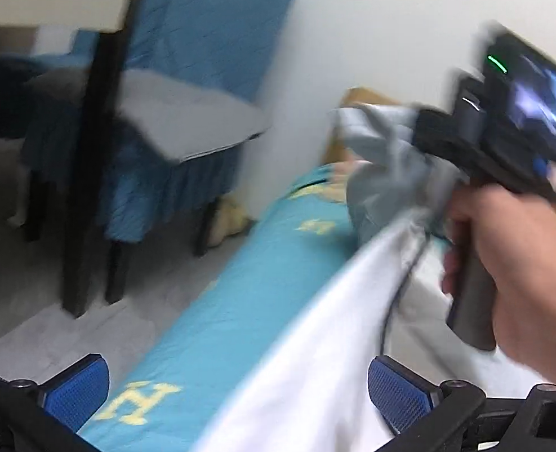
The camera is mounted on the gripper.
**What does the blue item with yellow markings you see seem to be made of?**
Fabric

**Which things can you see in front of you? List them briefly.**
I can see a chair with a grey seat, blue cloth with yellow markings, white fabric, a hand holding a black device, a pale wall and my gripper's fingers.

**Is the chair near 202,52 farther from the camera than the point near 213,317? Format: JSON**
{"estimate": true}

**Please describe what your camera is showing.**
A hand holds a black handheld device over white and blue fabric, with a grey-seated chair and a pale wall in the background and my gripper's fingers at the bottom.

